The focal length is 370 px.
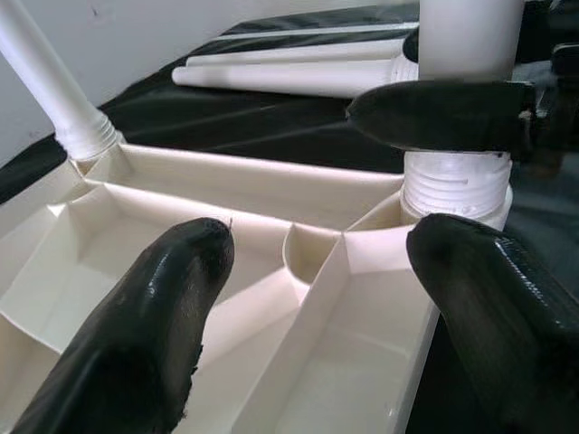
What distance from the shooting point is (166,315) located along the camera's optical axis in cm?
6.4

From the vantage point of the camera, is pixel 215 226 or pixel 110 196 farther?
pixel 110 196

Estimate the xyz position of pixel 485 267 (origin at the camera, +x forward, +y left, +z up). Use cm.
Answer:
(7.0, -3.7, -0.9)

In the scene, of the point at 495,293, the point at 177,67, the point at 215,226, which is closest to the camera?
the point at 495,293

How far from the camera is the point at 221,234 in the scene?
0.296 ft

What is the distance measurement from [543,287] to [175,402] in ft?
0.228

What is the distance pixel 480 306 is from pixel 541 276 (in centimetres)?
1.4

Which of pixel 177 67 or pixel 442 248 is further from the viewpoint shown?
pixel 177 67

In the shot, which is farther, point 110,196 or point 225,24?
point 225,24

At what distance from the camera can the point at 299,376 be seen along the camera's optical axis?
19.4cm

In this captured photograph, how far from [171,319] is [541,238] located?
0.305 m

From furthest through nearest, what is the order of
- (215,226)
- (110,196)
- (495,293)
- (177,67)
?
(177,67) → (110,196) → (215,226) → (495,293)

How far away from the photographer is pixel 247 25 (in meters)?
0.885

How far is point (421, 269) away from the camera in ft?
0.314

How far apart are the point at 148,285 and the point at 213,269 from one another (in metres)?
0.019

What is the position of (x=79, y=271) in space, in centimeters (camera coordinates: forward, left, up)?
(30.5, 17.6, -4.5)

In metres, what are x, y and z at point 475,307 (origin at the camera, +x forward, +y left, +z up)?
(0.069, -0.035, -0.017)

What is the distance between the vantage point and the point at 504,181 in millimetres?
199

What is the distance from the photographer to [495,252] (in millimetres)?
73

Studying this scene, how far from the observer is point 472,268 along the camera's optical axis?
2.82 inches

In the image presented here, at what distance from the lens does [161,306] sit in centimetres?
6.4
